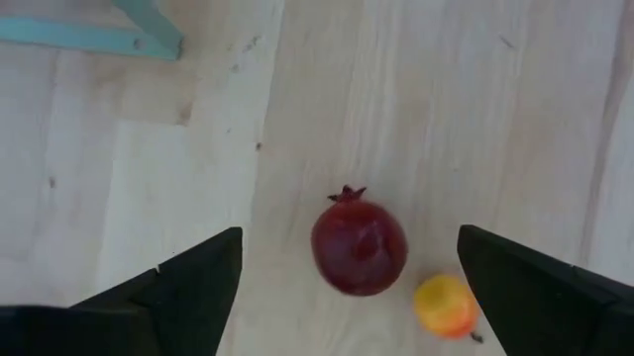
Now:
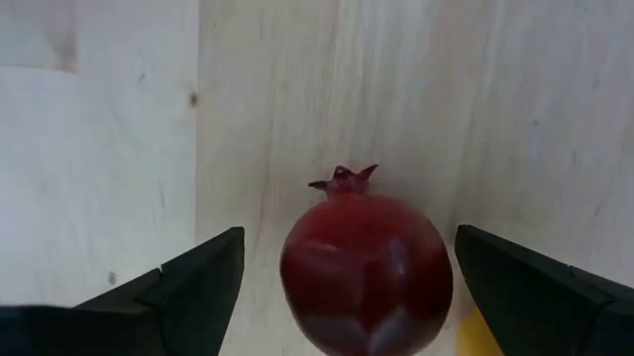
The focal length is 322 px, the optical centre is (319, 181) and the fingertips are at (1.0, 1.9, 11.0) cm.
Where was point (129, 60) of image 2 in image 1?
[222, 121]
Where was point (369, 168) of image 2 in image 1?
[362, 189]
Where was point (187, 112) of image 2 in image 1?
[254, 153]
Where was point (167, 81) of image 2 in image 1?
[244, 135]
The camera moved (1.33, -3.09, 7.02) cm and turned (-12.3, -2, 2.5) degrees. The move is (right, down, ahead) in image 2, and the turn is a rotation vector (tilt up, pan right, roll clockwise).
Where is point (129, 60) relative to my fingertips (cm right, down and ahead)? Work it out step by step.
Same point in image 1: (222, 121)
Lens distortion: small
Corrected for the turn = (222, 121) rotated by (12.3, 2, -2.5) degrees = (224, 51)
Shift in x = 224 - 129 = 95 px
Pixels from centre = 224 - 319 = -95 px
Depth = (focal length × move right - pixels from centre × move ahead) / shift = (322 × 1.33 - (-95) × 7.02) / 95 = (428.26 - (-666.9)) / 95 = 1095.16 / 95 = 11.5 cm
Right of the camera ≈ -6.9 cm
Down from the camera ≈ -4.4 cm
Offset = (right, down, depth) - fingertips = (-6.9, -4.4, 11.5) - (1.0, 1.9, 11.0) = (-7.9, -6.3, 0.5) cm
Would the fingertips close on that exact spot? no
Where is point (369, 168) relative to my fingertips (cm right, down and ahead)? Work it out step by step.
Same point in image 1: (362, 189)
Lens distortion: small
Corrected for the turn = (362, 189) rotated by (12.3, 2, -2.5) degrees = (373, 117)
Shift in y = 117 - 168 = -51 px
Pixels from centre = 117 - 181 = -64 px
Depth = (focal length × move down - pixels from centre × move ahead) / shift = (322 × (-3.09) - (-64) × 7.02) / (-51) = (-994.98 - (-449.28)) / (-51) = -545.7 / (-51) = 10.7 cm
Right of the camera = (x - centre x) × depth / focal length = (369 - 319) × 10.7 / 322 = 1.7 cm
Down from the camera = (y - centre y) × depth / focal length = (168 - 181) × 10.7 / 322 = -0.4 cm
Offset = (right, down, depth) - fingertips = (1.7, -0.4, 10.7) - (1.0, 1.9, 11.0) = (0.7, -2.3, -0.3) cm
Would the fingertips close on that exact spot? no
